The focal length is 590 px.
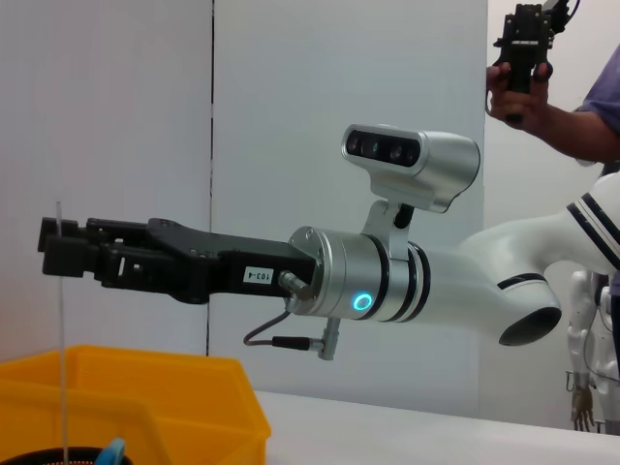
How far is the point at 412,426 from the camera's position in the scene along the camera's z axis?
0.73 metres

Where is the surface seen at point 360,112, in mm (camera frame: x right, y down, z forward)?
(82, -175, 842)

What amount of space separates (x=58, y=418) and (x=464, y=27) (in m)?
0.68

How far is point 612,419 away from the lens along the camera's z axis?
2.01 meters

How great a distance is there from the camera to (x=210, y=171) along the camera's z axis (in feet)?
2.96

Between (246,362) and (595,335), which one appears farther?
(595,335)

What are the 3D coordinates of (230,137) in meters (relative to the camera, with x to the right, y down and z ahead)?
(-0.111, -0.149, 0.895)

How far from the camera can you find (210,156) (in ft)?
2.96

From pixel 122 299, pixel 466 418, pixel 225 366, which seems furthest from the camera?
pixel 466 418

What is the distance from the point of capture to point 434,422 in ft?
2.44

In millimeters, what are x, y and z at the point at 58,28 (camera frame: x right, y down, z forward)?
(-245, -207, 597)

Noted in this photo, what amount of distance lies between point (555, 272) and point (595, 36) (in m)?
0.90

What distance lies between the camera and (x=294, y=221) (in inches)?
34.22

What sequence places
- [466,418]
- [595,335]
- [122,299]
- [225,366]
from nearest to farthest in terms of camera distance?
[225,366]
[122,299]
[466,418]
[595,335]

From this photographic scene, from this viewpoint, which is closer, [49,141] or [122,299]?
[49,141]

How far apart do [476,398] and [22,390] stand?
0.57 m

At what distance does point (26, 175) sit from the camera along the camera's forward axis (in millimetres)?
561

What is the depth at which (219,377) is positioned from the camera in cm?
54.0

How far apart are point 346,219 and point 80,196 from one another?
0.37 metres

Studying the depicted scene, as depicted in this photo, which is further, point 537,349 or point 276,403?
point 537,349

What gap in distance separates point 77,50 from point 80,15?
0.04m

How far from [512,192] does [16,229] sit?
199.2 cm

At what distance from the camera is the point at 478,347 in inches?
31.65
